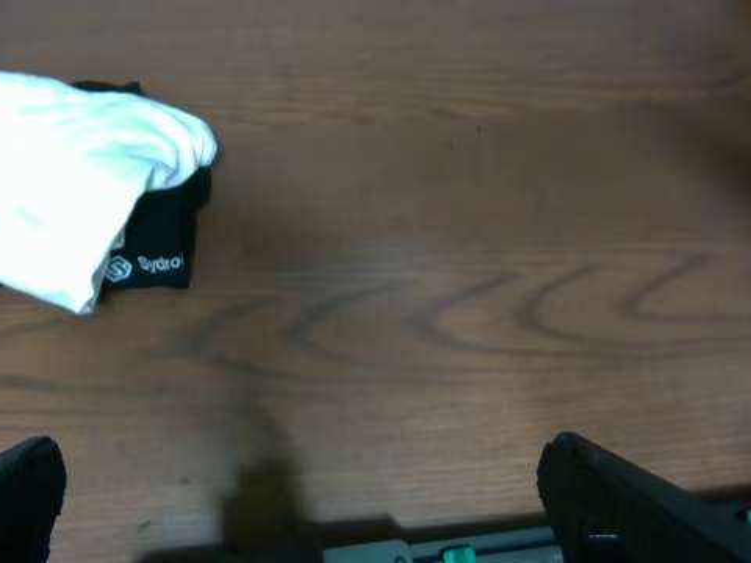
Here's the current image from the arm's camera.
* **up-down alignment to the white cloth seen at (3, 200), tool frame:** 1.7 inches down
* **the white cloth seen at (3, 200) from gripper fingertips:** 15.2 inches
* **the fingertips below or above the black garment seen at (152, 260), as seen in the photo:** below
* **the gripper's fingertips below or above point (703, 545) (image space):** above
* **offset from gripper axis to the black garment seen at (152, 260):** 4.9 inches to the left and 3.8 inches down
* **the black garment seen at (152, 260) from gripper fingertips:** 13.7 inches
